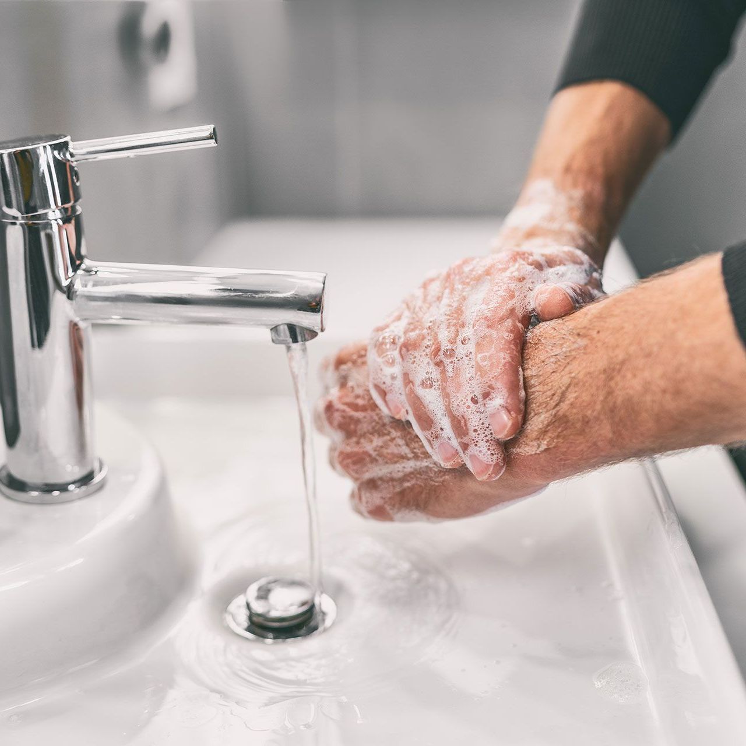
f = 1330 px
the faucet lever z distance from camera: 531 mm
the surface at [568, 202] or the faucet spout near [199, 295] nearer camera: the faucet spout near [199, 295]
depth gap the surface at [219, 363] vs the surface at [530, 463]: 233 mm
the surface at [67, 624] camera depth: 546 mm
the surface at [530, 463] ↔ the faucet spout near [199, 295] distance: 153 mm
